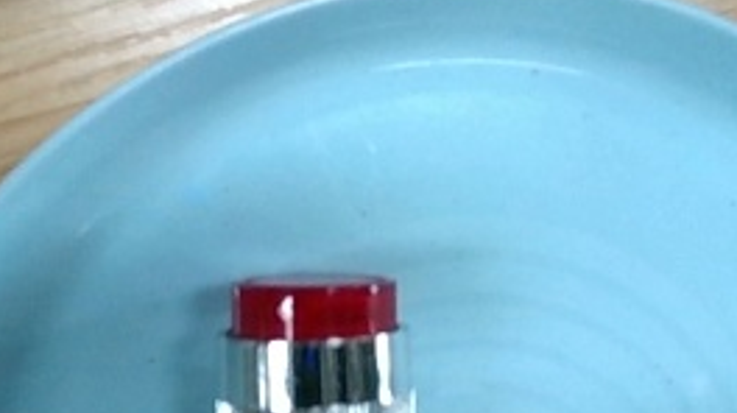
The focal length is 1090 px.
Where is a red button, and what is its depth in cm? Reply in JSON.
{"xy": [269, 308], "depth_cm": 14.6}
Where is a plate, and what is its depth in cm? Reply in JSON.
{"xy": [716, 339], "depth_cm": 17.8}
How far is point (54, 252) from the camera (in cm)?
15.3
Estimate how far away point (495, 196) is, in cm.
16.9
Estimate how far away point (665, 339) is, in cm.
17.6
